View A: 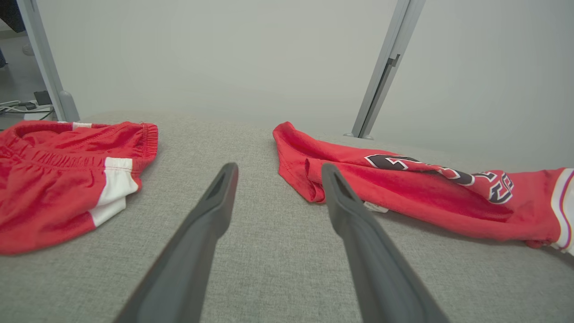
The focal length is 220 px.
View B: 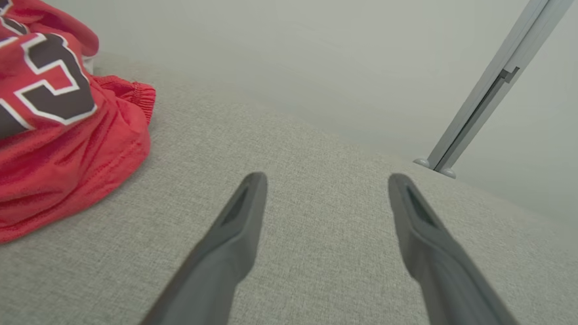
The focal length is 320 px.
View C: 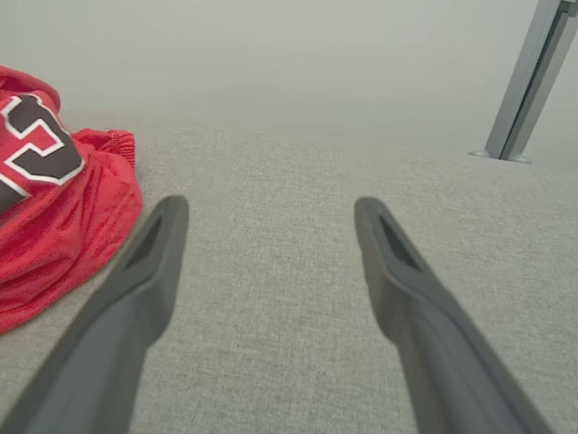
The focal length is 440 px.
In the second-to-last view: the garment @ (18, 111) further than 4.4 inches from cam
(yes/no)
yes
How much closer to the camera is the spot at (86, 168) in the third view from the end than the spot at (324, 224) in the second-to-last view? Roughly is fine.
3 inches
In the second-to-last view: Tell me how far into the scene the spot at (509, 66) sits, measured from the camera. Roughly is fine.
about 23 inches
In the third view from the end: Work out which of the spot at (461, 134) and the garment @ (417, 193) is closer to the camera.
the garment @ (417, 193)
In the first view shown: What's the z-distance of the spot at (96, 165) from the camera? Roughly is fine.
about 8 inches
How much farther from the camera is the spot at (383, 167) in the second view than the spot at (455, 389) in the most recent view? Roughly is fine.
13 inches
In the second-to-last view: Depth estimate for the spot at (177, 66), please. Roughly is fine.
about 30 inches
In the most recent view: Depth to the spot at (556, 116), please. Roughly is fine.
about 27 inches
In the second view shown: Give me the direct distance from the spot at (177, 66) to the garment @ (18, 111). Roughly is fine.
about 25 inches
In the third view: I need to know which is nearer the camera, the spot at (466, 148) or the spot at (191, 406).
the spot at (191, 406)
